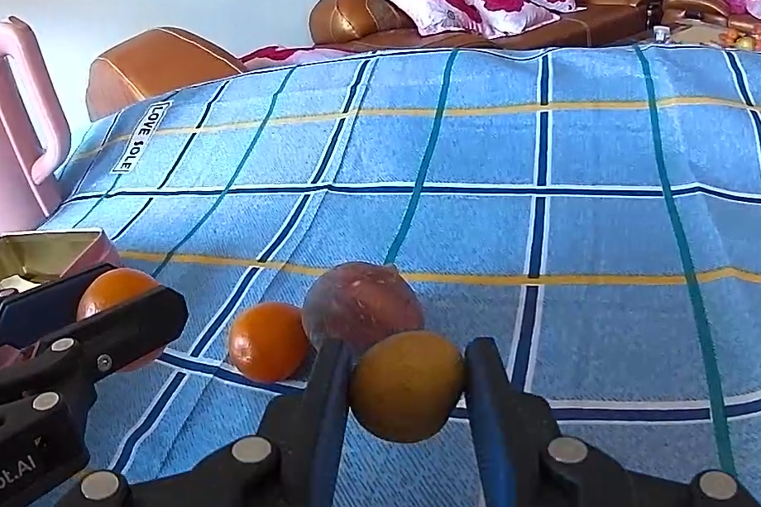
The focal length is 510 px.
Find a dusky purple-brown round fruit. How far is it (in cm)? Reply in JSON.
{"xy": [357, 303], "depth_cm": 18.9}
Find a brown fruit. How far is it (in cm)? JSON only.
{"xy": [408, 381], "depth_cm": 10.8}
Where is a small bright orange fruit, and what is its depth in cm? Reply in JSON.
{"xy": [265, 340], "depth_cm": 20.2}
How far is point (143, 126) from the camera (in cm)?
47.7
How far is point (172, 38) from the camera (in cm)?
123.3
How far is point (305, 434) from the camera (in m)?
0.081
